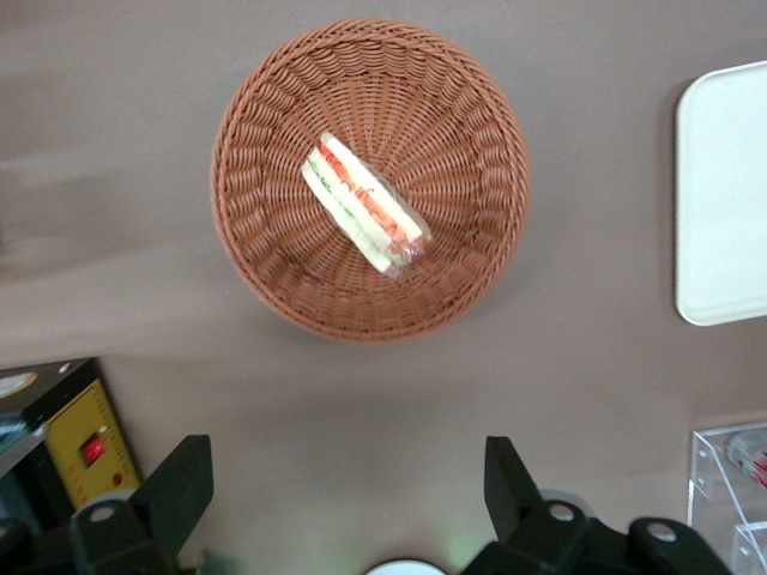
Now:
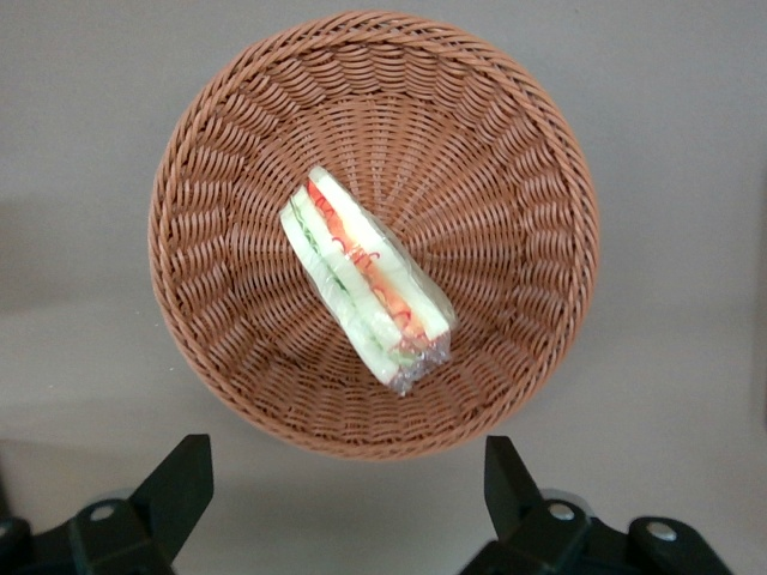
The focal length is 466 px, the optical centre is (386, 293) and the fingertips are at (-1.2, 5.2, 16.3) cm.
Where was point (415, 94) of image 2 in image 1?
[392, 73]
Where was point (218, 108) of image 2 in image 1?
[254, 95]
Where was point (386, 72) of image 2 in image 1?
[370, 59]
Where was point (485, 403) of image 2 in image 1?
[457, 296]
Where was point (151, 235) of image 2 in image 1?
[213, 189]
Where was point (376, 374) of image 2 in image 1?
[376, 266]
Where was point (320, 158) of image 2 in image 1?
[327, 125]
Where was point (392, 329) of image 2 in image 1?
[385, 236]
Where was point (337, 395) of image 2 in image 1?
[350, 301]
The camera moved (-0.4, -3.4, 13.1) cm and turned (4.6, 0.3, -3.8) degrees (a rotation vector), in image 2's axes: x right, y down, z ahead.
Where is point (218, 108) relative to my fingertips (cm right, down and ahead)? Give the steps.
Match in image 1: (254, 95)
Lens distortion: small
Corrected for the turn = (254, 95) rotated by (-4.6, -0.3, 3.8) degrees = (267, 130)
Parallax in x = 267 - 218 = 49 px
Pixels from centre = 267 - 386 = -119 px
Depth = (focal length * move right - pixels from centre * move ahead) / parallax = (466 * (-0.4) - (-119) * 13.1) / 49 = (-186.4 - (-1558.9)) / 49 = 1372.5 / 49 = 28.0 cm
Right of the camera = (x - centre x) * depth / focal length = (218 - 386) * 28.0 / 466 = -10.1 cm
Down from the camera = (y - centre y) * depth / focal length = (108 - 293) * 28.0 / 466 = -11.1 cm
Offset = (right, down, depth) - fingertips = (-10.1, -11.1, 28.0) - (-1.2, 5.2, 16.3) = (-8.9, -16.3, 11.7) cm
If I closed now, would that point be between the fingertips? no
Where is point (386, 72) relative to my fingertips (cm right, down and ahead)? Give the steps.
Match in image 1: (370, 59)
Lens distortion: small
Corrected for the turn = (370, 59) rotated by (-4.6, -0.3, 3.8) degrees = (382, 103)
Parallax in y = 103 - 72 = 31 px
Pixels from centre = 103 - 293 = -190 px
Depth = (focal length * move down - pixels from centre * move ahead) / parallax = (466 * (-3.4) - (-190) * 13.1) / 31 = (-1584.4 - (-2489)) / 31 = 904.6 / 31 = 29.2 cm
Right of the camera ~ 0.0 cm
Down from the camera ~ -14.0 cm
Offset = (right, down, depth) - fingertips = (0.0, -14.0, 29.2) - (-1.2, 5.2, 16.3) = (1.2, -19.2, 12.9) cm
If I closed now, would that point be between the fingertips? no
